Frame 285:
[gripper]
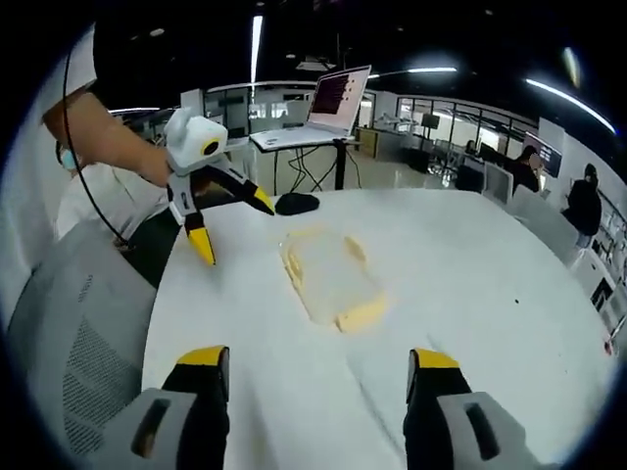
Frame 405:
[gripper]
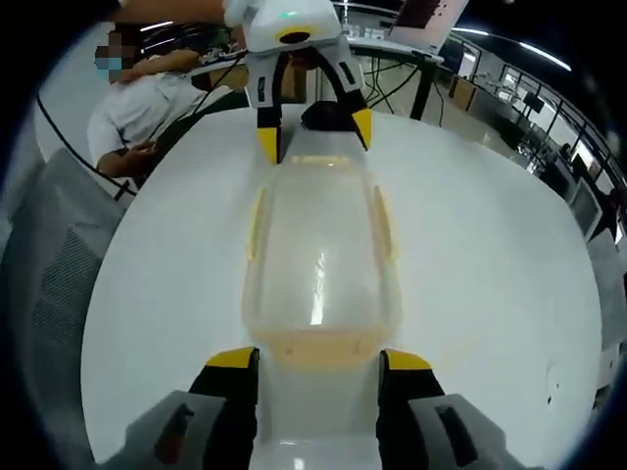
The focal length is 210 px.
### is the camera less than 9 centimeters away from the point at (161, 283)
no

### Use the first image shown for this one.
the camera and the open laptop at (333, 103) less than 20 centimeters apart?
no

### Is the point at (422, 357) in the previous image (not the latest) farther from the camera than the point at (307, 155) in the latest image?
no

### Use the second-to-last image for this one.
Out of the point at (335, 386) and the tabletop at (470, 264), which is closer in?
the point at (335, 386)

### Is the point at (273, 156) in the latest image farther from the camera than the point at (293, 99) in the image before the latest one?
no

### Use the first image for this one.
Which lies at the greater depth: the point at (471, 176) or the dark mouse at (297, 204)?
the point at (471, 176)

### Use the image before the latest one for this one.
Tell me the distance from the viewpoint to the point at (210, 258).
22.9 centimeters

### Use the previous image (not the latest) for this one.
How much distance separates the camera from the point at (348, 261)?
32.2 centimeters

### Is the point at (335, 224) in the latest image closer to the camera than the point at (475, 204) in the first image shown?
yes

